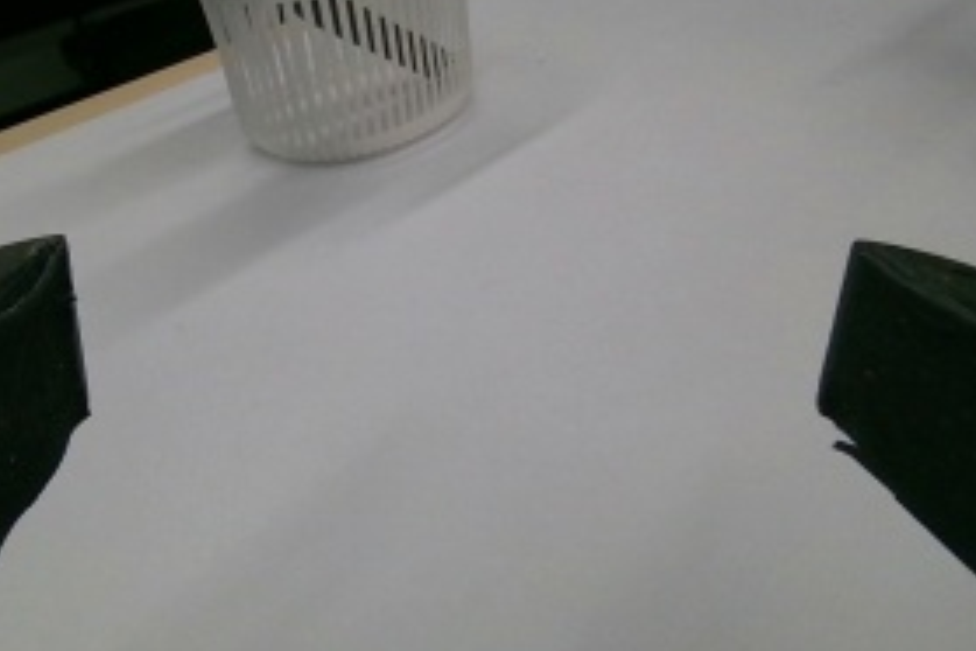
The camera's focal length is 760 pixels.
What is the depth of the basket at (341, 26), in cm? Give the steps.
Real size ~ 12.3 cm
Edge pixels: (201, 1), (467, 1)
Apparent size = 467 - 201 = 266 px
Depth = focal length * real size / apparent size = 760 * 12.3 / 266 = 35.1 cm
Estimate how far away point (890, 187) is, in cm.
29.9
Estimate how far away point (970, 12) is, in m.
0.440
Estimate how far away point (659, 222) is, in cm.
29.8
